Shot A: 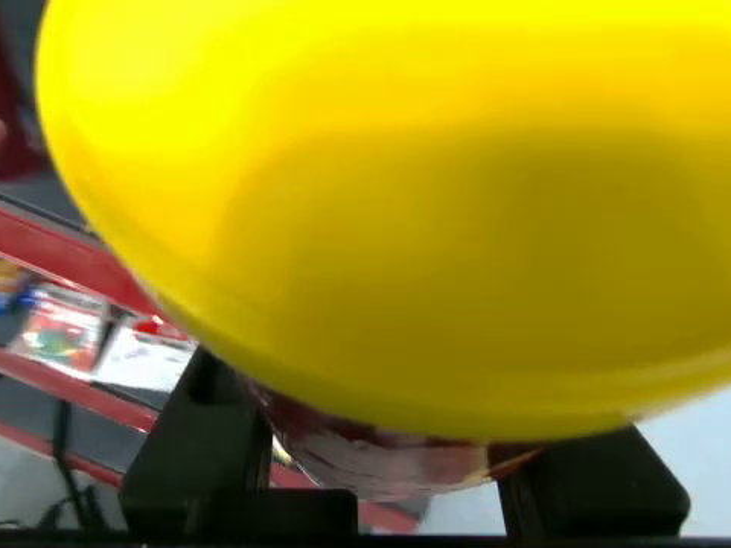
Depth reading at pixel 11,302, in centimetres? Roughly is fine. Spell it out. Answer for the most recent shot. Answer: seventy-one centimetres
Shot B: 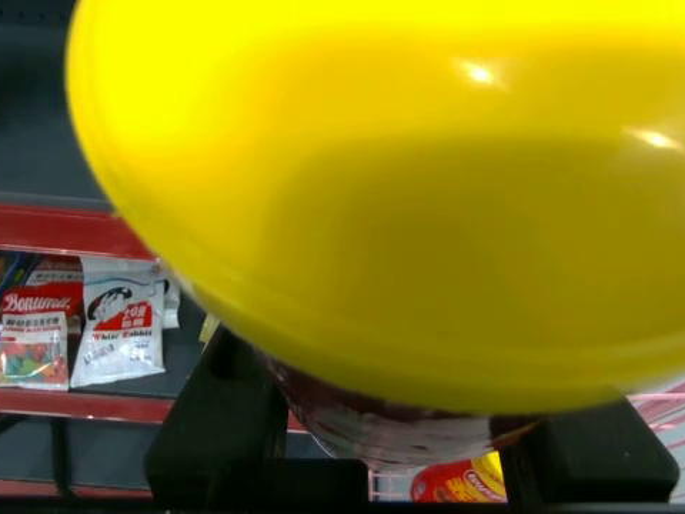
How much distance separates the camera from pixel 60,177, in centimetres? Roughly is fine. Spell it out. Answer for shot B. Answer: forty centimetres
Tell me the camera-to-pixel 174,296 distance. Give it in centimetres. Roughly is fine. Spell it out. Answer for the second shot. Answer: seventy-eight centimetres
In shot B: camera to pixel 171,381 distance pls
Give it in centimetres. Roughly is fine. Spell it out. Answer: seventy-two centimetres
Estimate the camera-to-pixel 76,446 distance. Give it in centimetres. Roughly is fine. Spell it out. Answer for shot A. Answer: ninety-nine centimetres
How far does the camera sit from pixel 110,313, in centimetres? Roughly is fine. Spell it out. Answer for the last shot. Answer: seventy-five centimetres
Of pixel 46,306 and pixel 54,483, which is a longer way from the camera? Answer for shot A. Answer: pixel 54,483
